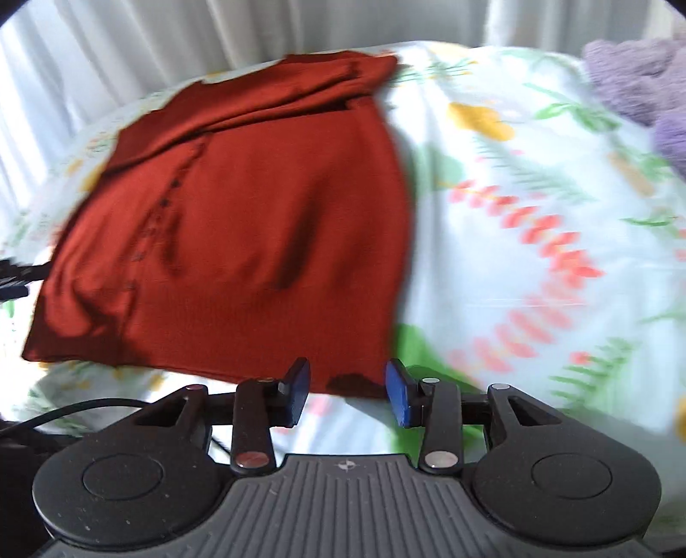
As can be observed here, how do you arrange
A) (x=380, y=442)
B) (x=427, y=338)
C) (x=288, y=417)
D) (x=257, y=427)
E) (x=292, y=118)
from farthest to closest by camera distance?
(x=292, y=118)
(x=427, y=338)
(x=380, y=442)
(x=288, y=417)
(x=257, y=427)

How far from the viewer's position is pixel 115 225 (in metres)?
0.258

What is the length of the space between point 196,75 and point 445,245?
63.0 cm

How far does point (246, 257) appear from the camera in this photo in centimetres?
20.8

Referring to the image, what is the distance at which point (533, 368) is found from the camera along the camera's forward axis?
0.518ft

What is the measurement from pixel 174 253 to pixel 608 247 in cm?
32.7

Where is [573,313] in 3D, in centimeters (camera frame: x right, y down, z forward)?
(14.1, 1.3, 16.4)

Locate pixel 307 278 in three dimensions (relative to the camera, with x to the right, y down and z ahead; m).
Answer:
(-0.026, -0.008, 0.197)

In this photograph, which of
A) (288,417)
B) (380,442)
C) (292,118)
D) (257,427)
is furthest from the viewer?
(292,118)

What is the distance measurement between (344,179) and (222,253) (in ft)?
0.344

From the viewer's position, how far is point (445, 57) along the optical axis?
0.359 m

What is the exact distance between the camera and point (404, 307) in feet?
0.608

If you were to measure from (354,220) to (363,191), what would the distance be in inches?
1.09

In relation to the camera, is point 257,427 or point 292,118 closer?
point 257,427

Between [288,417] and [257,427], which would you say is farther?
[288,417]

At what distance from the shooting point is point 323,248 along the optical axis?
20.5cm

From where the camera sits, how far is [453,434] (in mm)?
66

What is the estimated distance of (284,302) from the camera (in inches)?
7.53

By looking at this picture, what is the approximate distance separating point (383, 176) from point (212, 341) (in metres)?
0.169

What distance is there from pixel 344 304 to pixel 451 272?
6.8cm

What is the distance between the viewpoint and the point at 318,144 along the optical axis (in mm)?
258

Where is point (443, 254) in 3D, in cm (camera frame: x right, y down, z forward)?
(5.9, -2.4, 19.3)

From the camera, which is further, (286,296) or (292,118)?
(292,118)
